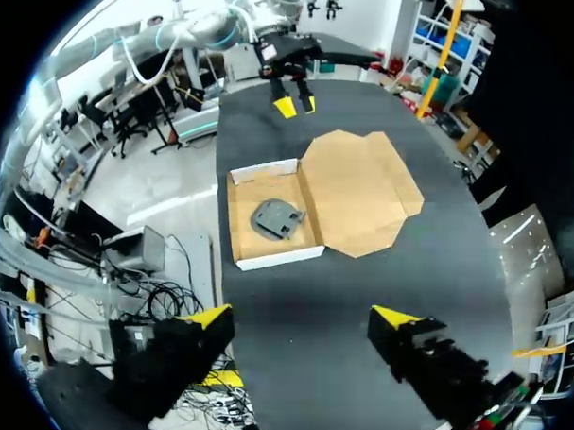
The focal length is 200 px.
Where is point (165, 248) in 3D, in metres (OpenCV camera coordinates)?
(-0.770, 0.189, 1.064)

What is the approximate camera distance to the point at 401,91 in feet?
6.320

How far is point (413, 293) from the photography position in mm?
298

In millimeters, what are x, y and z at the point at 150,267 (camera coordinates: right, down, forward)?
(-779, 278, 902)

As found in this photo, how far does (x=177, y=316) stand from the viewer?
84.9 centimetres

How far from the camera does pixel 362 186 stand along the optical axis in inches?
13.37

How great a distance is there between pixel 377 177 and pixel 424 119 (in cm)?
233.4

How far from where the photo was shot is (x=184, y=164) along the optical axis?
1553mm

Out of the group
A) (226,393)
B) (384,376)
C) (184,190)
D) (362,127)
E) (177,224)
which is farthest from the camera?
(184,190)

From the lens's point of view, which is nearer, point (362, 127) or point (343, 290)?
point (343, 290)

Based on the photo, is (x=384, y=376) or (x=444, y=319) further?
(x=444, y=319)

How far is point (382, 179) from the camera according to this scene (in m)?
0.329

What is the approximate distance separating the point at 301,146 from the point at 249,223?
24.3 centimetres

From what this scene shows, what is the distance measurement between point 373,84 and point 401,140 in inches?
16.68

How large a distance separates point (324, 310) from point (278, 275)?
3.93 inches

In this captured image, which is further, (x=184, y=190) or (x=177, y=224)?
(x=184, y=190)

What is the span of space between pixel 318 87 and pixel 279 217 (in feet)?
1.985

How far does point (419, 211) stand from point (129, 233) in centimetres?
129.7

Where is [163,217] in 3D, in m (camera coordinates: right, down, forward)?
(-0.946, 0.001, 1.301)

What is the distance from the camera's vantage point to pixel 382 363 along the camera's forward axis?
24.2 cm

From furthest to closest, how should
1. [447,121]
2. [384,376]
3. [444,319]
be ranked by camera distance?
1. [447,121]
2. [444,319]
3. [384,376]

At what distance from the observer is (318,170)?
377 mm

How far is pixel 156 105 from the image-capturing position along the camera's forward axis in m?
1.925
